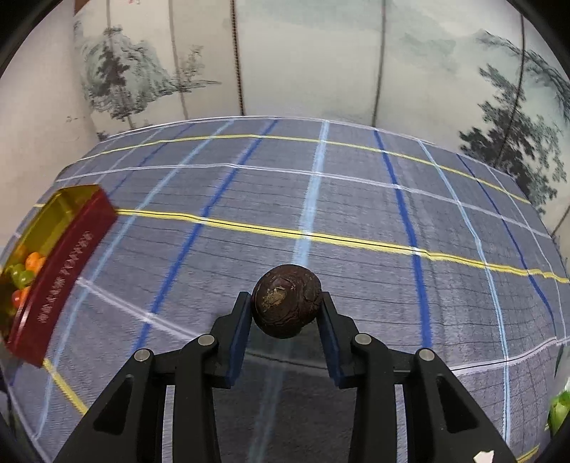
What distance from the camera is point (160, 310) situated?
0.15m

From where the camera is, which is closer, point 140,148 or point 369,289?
point 369,289

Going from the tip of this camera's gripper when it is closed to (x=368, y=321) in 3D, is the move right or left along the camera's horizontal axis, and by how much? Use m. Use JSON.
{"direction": "right", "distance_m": 0.059}

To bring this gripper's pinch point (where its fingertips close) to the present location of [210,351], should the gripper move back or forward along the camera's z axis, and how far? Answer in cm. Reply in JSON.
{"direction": "back", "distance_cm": 5.9}

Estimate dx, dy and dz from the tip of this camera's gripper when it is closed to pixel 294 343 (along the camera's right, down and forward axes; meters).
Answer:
(0.007, 0.030, 0.003)

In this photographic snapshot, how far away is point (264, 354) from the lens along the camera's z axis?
127 millimetres

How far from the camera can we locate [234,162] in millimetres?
287

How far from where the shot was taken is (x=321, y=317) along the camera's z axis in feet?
0.33

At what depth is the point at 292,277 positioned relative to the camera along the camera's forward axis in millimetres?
107

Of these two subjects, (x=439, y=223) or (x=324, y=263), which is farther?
(x=439, y=223)

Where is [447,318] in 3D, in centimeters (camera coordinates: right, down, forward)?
(13.2, 6.2, 13.0)

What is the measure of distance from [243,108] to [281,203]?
2.323 ft

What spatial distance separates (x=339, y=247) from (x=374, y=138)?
286 millimetres

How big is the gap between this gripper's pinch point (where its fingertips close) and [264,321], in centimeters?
2.9

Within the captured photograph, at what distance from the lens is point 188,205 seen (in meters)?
0.23

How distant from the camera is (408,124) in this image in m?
0.58

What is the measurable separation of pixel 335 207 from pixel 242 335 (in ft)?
0.55

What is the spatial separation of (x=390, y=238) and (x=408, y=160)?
0.20 meters

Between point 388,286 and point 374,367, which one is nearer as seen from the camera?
point 374,367

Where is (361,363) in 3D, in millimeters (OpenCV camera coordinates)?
(28, 44, 67)

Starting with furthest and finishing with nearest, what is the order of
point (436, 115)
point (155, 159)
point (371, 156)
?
1. point (436, 115)
2. point (155, 159)
3. point (371, 156)

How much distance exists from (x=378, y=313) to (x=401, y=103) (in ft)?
2.40

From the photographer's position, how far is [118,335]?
128 mm

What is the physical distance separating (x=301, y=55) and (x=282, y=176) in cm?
60.4

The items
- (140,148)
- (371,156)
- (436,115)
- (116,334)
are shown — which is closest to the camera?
(116,334)

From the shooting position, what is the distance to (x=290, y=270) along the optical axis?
0.364 feet

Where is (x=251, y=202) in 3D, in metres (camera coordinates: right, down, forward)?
(-0.033, -0.041, 0.226)
